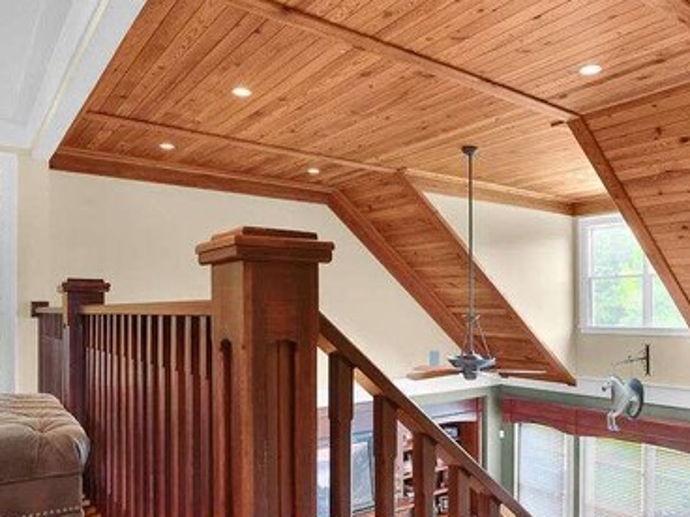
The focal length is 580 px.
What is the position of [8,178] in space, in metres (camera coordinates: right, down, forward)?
(-2.42, -0.56, 4.66)

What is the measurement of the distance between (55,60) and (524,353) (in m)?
5.42

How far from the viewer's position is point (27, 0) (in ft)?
9.62

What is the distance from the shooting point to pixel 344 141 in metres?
4.45

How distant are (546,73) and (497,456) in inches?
231

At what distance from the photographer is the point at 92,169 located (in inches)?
195

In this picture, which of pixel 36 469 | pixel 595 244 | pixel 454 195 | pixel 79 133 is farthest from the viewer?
pixel 595 244

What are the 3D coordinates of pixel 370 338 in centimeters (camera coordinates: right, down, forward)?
(30, 90, 647)

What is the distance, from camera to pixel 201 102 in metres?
3.74

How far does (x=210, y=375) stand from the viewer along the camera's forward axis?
1252 millimetres

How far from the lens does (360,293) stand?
645 cm

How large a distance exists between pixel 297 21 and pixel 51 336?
91.5 inches

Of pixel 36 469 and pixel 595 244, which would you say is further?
pixel 595 244

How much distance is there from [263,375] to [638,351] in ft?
19.9

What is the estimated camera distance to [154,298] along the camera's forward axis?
5.17 meters

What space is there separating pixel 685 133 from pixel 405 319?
13.1ft

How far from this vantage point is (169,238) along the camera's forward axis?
5295 mm

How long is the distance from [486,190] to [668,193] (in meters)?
2.04

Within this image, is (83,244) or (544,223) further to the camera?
(544,223)

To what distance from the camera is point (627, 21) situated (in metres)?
2.47

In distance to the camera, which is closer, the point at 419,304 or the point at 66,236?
the point at 66,236

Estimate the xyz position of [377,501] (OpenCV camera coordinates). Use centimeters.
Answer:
(7, 53, 124)

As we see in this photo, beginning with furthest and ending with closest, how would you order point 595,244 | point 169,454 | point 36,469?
point 595,244, point 36,469, point 169,454
